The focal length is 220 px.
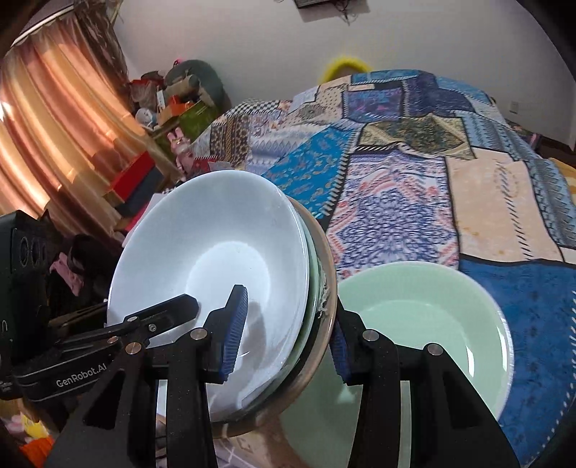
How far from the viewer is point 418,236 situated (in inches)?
7.71

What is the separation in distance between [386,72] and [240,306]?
0.811m

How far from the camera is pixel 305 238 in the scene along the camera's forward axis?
0.098m

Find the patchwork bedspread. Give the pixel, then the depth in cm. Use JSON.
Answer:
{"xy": [396, 187], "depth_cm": 25.4}

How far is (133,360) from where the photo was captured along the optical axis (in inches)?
2.22

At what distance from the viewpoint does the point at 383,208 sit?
0.793 ft

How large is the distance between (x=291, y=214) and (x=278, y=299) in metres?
0.050

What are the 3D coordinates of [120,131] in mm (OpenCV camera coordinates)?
(-1171, -781, 1153)

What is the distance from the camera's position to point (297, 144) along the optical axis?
52.5 cm

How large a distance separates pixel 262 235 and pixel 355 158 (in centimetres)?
27.2

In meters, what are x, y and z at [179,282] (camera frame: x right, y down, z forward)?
(-0.080, 0.033, 0.159)

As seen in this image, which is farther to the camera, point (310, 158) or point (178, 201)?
point (310, 158)

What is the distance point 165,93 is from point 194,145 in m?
0.922

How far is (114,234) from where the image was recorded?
47.89 inches

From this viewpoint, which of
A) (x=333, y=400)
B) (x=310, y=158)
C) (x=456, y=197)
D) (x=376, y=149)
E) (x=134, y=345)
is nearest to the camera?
(x=134, y=345)

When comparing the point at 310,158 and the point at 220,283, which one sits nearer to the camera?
the point at 220,283

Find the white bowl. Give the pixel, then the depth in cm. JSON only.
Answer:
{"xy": [209, 252], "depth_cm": 16.0}

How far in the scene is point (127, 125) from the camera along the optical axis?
1170 millimetres

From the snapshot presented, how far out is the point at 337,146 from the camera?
1.230ft

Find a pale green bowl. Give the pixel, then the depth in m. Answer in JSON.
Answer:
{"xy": [414, 335], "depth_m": 0.143}
